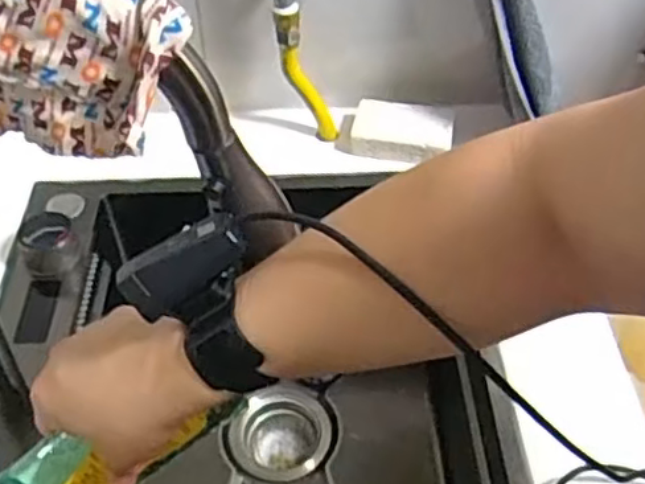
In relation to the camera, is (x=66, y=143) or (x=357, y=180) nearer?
(x=66, y=143)

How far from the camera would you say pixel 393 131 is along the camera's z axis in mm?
829

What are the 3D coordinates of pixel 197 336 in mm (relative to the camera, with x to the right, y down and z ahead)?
(-68, 51, 430)

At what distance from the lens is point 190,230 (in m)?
0.441

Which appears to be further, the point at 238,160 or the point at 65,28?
the point at 238,160

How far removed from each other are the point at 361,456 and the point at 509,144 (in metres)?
0.688

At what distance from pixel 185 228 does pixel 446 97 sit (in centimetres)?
52.6

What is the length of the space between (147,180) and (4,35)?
45.0 centimetres

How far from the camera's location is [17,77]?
387 mm

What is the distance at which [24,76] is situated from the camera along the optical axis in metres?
0.386

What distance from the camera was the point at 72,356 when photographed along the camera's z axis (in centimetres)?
48.9

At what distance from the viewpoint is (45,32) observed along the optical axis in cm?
37.4

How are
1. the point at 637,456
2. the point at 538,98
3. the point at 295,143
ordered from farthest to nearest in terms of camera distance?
the point at 295,143, the point at 538,98, the point at 637,456

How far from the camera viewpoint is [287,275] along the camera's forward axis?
0.427 m

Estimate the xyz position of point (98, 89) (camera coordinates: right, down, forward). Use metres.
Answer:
(-0.115, -0.079, 0.397)

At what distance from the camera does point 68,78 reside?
1.280 ft

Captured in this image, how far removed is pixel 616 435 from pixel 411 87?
1.383ft

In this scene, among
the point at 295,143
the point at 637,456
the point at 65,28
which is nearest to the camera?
the point at 65,28

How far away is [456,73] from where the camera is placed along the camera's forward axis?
36.83 inches

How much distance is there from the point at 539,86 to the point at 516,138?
428 millimetres

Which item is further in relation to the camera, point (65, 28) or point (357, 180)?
point (357, 180)

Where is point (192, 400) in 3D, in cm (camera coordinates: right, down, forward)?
(-7.3, 8.9, 44.5)

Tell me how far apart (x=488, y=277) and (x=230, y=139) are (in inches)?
6.47
